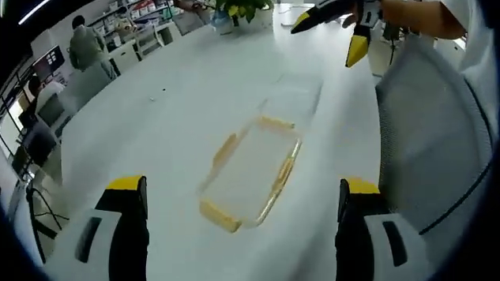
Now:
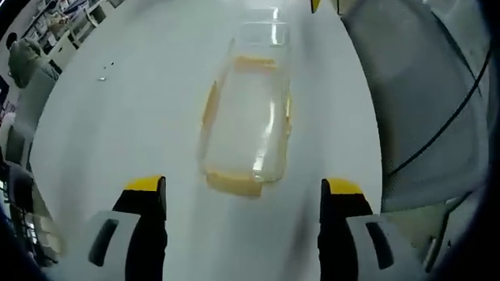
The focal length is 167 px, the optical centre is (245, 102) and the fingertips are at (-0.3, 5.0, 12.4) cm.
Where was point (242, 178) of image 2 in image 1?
[226, 215]
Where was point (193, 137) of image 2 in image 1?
[202, 171]
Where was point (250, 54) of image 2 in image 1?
[273, 117]
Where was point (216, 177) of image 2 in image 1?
[206, 206]
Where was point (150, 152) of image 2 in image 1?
[167, 170]
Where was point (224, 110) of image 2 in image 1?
[235, 158]
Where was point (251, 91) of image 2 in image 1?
[263, 148]
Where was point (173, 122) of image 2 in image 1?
[193, 155]
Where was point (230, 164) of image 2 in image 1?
[221, 201]
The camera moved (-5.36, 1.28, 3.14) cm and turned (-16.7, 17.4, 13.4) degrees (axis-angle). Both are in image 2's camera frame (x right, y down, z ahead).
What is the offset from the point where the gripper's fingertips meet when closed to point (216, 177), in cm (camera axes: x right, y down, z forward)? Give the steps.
In image 1: (206, 206)
Lens distortion: significant, but it mostly cancels in the depth
Corrected for the turn = (206, 206) rotated by (16.7, -17.4, -13.4) degrees = (177, 165)
Parallax in x = 177 - 216 = -39 px
Pixels from centre = 177 - 245 = -68 px
Depth = (focal length * move right - pixels from centre * move ahead) / parallax = (167 * (-5.36) - (-68) * 3.14) / (-39) = (-895.12 - (-213.52)) / (-39) = -681.6 / (-39) = 17.5 cm
Right of the camera ≈ -3.3 cm
Down from the camera ≈ 8.5 cm
From the fingertips = (right, down, depth) - fingertips = (-3.3, 8.5, 17.5) - (-0.3, 5.0, 12.4) = (-3.0, 3.5, 5.1) cm
Between the fingers? no
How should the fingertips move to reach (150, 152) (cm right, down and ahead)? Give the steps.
In image 1: (167, 170)
Lens distortion: too large to triangulate
Depth ≈ 20.7 cm
Right of the camera ≈ -13.8 cm
Down from the camera ≈ 7.3 cm
From the fingertips = (right, down, depth) - fingertips = (-13.8, 7.3, 20.7) - (-0.3, 5.0, 12.4) = (-13.5, 2.3, 8.3) cm
Between the fingers? no
